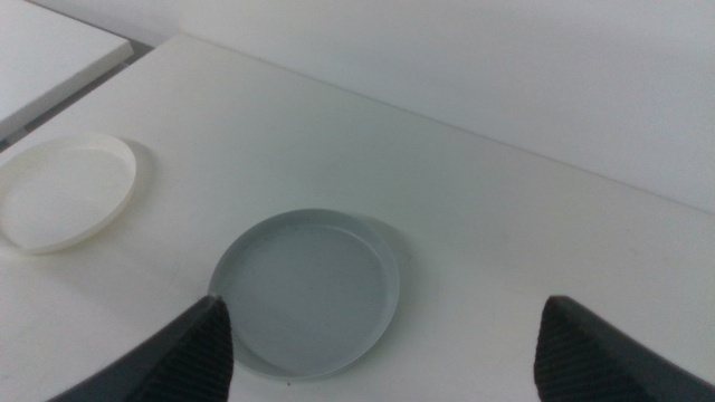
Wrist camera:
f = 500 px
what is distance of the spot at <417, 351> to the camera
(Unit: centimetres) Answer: 47.7
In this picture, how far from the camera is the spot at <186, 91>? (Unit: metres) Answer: 0.739
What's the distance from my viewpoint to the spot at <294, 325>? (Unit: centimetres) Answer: 48.8
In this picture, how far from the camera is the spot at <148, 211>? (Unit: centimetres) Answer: 59.0
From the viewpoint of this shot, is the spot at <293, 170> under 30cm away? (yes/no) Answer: no
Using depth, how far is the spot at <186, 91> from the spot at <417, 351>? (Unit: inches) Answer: 19.8
